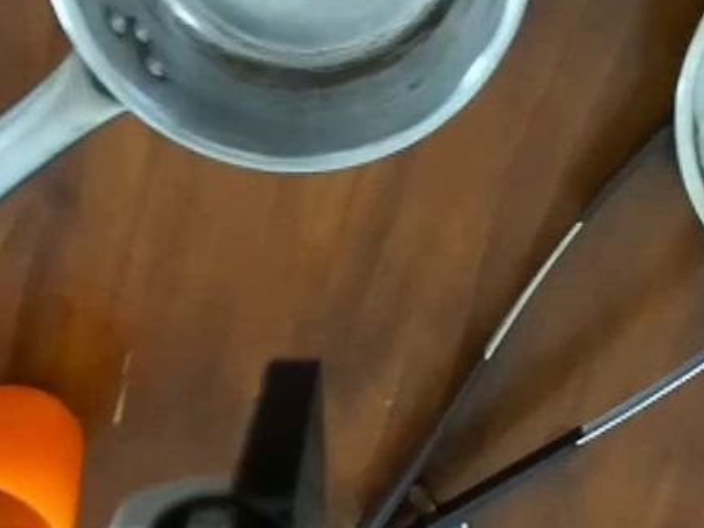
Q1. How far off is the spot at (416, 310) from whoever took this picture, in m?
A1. 0.536

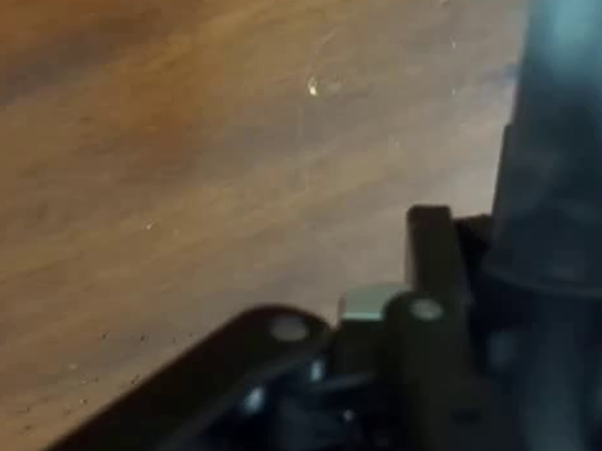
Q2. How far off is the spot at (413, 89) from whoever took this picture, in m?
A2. 0.300

